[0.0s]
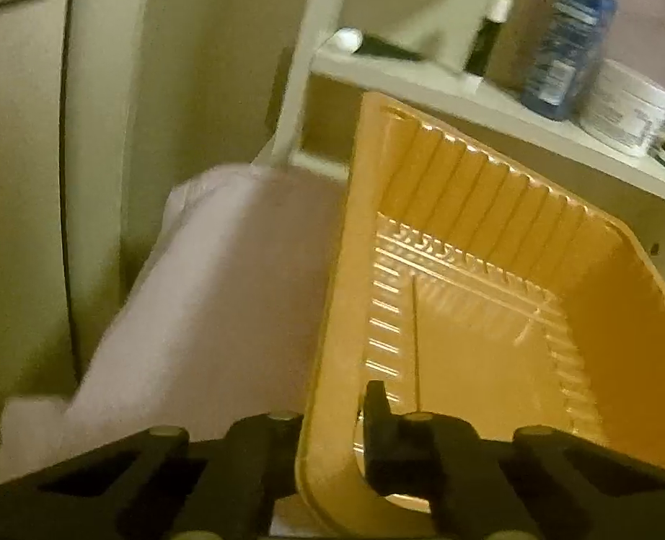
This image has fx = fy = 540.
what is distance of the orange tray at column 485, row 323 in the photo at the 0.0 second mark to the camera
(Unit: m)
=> 0.29 m.
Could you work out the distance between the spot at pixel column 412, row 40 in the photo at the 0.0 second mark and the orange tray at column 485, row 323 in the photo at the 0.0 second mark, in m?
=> Roughly 0.24 m in a straight line.
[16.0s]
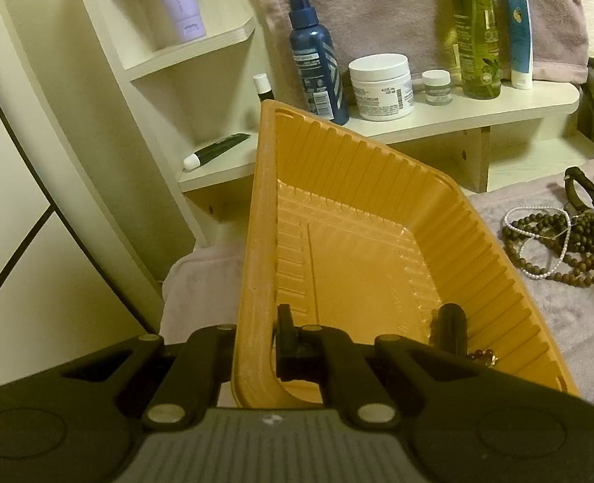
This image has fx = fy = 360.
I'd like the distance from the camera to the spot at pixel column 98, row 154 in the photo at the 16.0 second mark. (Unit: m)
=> Maybe 0.42 m.
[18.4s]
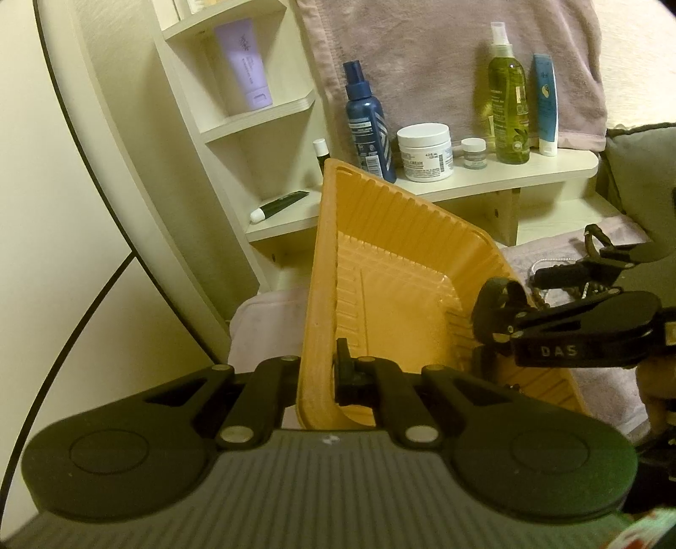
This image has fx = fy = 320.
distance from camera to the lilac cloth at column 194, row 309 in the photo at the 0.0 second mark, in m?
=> Close to 0.26 m.
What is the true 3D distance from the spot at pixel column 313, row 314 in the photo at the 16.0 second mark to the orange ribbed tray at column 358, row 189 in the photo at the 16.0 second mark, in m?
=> They're about 0.16 m apart.
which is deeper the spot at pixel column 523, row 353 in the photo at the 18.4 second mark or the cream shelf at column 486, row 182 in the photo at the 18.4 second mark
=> The farther one is the cream shelf at column 486, row 182 in the photo at the 18.4 second mark.
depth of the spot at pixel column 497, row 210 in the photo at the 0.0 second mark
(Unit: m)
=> Its depth is about 0.33 m.
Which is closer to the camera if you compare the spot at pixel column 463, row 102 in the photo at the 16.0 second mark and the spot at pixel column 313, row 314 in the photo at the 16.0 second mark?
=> The spot at pixel column 313, row 314 in the photo at the 16.0 second mark sits closer.
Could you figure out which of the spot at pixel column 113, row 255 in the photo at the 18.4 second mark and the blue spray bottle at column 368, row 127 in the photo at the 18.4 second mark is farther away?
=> The spot at pixel column 113, row 255 in the photo at the 18.4 second mark is more distant.
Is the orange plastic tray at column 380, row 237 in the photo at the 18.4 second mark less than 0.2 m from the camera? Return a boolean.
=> False
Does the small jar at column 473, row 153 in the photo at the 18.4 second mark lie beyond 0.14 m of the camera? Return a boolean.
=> True
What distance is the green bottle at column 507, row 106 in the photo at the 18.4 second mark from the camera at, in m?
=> It's 0.29 m away.
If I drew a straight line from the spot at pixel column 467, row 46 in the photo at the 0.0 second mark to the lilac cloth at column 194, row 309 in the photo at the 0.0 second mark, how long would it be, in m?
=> Just about 0.29 m.
